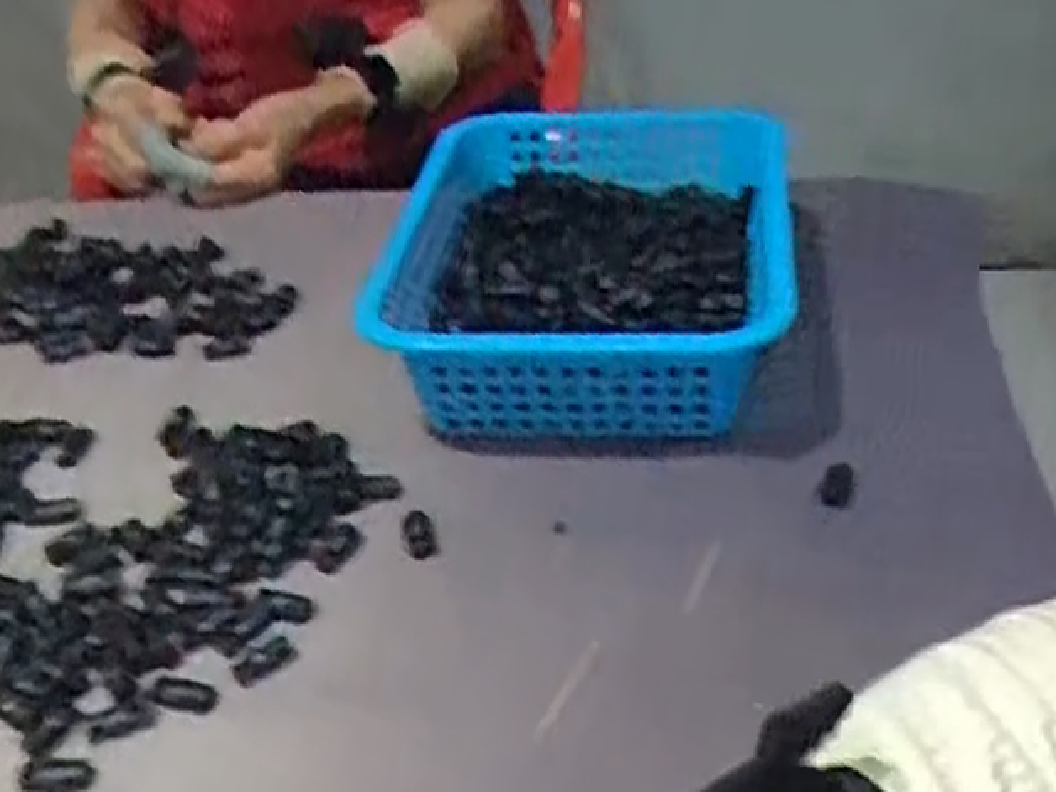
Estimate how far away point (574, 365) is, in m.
0.680
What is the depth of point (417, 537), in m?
0.597
